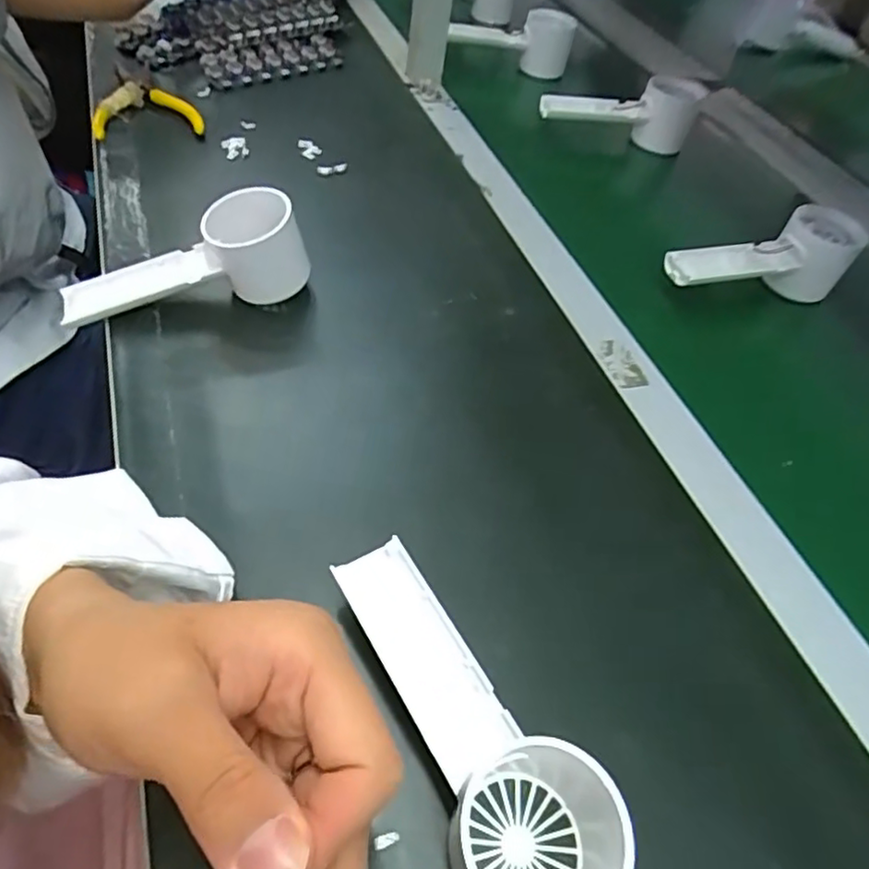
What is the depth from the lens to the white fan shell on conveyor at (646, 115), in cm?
60.4
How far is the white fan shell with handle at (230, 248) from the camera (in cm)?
40.5
